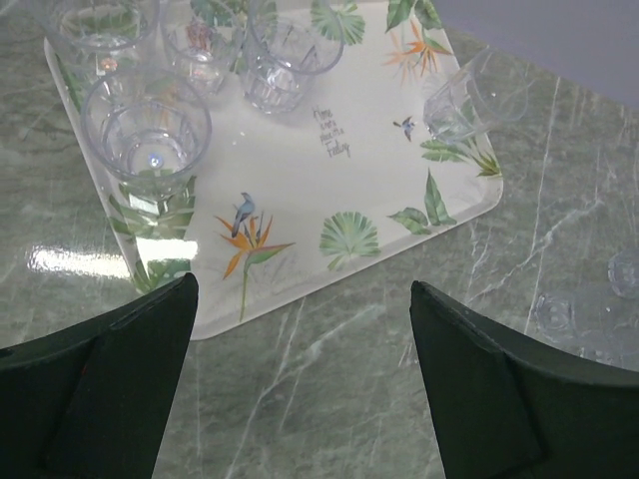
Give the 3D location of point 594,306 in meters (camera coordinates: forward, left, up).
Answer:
(0.560, -0.400, -0.094)

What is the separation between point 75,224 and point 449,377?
32.6 centimetres

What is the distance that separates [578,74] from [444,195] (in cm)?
37.0

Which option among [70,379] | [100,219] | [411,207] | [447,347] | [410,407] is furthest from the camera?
[411,207]

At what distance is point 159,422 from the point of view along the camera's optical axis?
0.117 metres

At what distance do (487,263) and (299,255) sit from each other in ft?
0.838

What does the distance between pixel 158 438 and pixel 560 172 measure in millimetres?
640

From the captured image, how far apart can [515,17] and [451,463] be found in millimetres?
605

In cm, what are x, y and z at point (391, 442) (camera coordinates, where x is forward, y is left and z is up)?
(40.1, -7.6, -20.7)

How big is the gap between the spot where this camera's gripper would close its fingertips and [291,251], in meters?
0.237

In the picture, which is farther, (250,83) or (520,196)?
(520,196)

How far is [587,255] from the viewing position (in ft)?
1.878

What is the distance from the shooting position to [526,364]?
71mm

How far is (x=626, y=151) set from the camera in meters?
0.658

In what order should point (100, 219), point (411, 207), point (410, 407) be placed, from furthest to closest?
point (411, 207), point (410, 407), point (100, 219)

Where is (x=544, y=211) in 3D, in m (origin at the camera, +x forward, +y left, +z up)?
(0.551, -0.322, 0.044)

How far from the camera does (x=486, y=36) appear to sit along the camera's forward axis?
0.555m

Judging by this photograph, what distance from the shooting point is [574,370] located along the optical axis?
0.066m

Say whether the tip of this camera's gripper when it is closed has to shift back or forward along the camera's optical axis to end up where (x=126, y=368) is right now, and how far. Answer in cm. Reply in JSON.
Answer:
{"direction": "back", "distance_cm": 5.3}

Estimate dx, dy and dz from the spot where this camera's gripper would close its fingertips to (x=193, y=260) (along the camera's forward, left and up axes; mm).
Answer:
(200, 106, 1)

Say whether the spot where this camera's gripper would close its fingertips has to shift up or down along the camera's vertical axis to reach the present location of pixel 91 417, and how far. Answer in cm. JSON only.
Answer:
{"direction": "down", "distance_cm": 2.0}

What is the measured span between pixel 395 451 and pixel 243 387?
0.178 meters

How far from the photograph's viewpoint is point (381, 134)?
1.478 feet

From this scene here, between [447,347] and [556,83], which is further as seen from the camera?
[556,83]

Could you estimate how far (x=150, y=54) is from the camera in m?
0.363

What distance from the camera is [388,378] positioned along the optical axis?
412 millimetres

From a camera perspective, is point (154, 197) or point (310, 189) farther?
point (310, 189)
